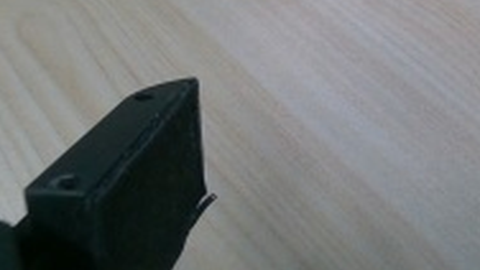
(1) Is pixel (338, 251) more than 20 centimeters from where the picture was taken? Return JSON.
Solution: {"result": false}
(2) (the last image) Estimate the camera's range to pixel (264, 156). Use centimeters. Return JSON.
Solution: {"result_cm": 14.0}
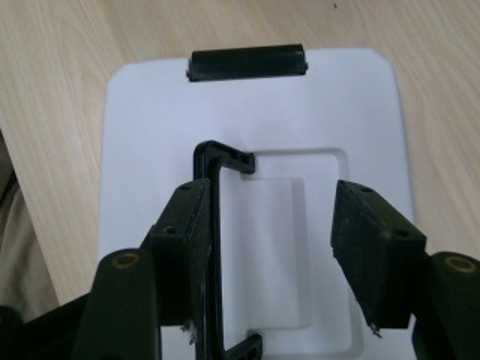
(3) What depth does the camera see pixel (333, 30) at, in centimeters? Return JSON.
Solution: {"result_cm": 22.3}
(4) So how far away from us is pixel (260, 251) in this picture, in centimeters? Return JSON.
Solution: {"result_cm": 17.5}
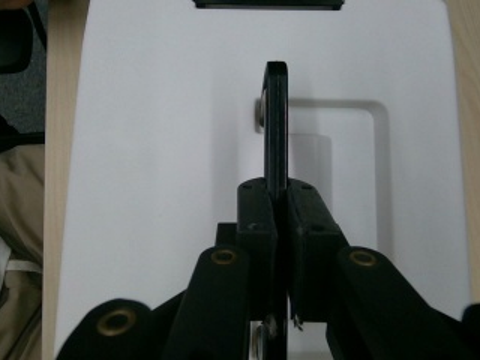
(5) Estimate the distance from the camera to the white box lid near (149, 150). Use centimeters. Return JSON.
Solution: {"result_cm": 13.8}
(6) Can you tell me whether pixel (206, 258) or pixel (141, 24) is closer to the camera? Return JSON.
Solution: {"result": "pixel (206, 258)"}
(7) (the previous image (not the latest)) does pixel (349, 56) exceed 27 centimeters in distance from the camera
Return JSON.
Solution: {"result": false}
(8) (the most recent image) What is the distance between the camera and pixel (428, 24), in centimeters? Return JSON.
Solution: {"result_cm": 14.5}
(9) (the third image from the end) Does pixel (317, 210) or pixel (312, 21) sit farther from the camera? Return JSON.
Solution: {"result": "pixel (312, 21)"}
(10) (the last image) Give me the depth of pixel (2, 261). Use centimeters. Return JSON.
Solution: {"result_cm": 39.4}
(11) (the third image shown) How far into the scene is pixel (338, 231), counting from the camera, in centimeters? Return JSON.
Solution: {"result_cm": 7.5}
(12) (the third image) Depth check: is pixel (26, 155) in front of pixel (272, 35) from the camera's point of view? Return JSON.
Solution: {"result": false}
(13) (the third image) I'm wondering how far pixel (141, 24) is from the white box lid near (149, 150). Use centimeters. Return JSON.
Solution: {"result_cm": 5.7}
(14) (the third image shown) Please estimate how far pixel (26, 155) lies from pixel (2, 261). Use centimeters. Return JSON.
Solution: {"result_cm": 14.1}
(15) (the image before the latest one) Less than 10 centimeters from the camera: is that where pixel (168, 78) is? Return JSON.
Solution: {"result": false}
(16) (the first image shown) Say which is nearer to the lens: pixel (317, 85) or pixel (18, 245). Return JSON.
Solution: {"result": "pixel (18, 245)"}
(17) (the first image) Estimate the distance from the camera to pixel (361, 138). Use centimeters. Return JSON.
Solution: {"result_cm": 13.7}
